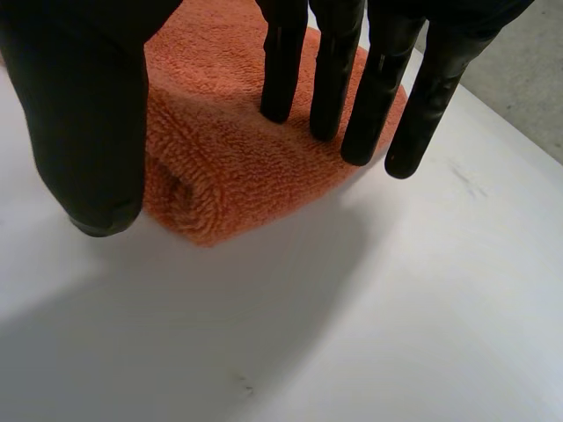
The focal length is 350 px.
- What's the distance to point <372, 313> from the camera position, in millimetres? Leave out the unit.
= 151
- How much is the distance from point <504, 288> to point <434, 201>, in millimetres? Leave out the unit.
= 67
- Tell me how far into the scene point <413, 339> sits, measured from the camera. Answer in millimetres. Leave out the unit.
= 151
